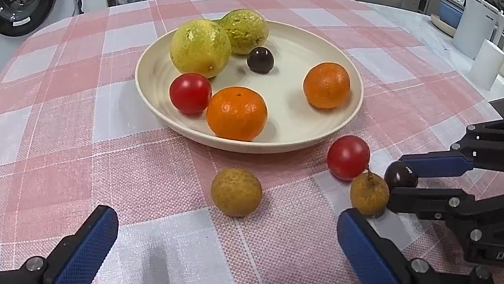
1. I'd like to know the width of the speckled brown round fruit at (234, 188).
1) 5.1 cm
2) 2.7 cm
2
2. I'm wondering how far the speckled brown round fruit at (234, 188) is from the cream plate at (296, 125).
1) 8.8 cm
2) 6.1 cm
1
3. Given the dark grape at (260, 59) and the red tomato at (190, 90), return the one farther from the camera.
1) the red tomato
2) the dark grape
2
